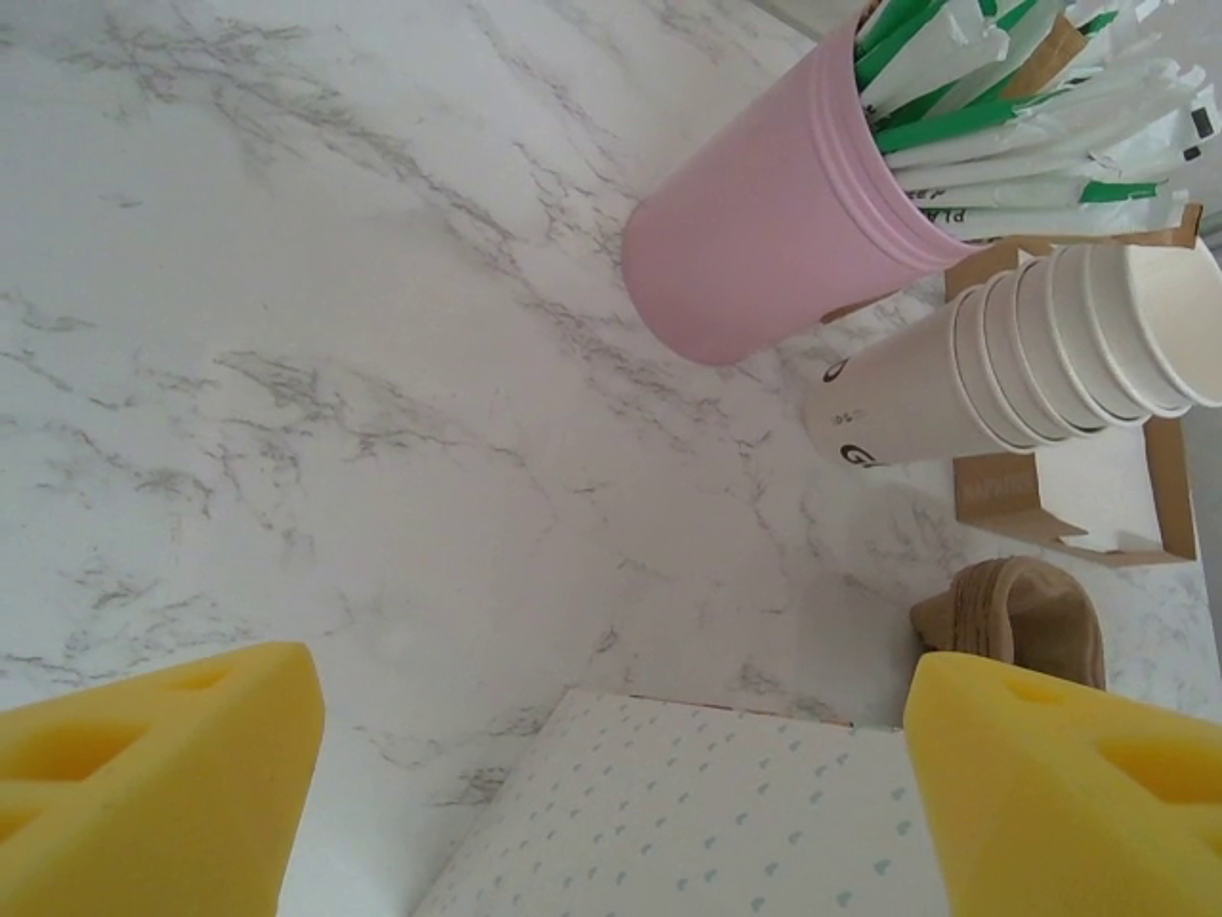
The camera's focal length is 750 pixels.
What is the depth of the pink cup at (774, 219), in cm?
33.8
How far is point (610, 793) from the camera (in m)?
0.241
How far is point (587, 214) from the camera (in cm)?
39.2
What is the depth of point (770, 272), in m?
0.333
